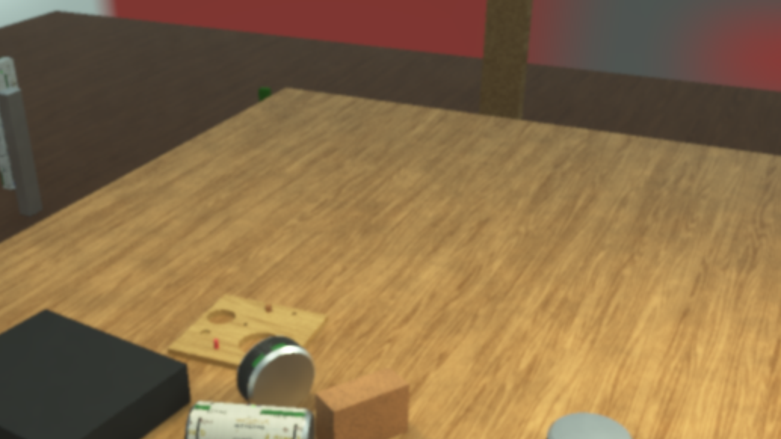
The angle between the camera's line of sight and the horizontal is 25°.
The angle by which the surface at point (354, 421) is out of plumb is 0°.
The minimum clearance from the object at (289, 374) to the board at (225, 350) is 3 centimetres.
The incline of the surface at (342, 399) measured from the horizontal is 1°.
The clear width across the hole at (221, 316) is 4 centimetres.
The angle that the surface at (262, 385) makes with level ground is 89°.
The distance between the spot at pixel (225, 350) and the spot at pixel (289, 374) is 15 centimetres.
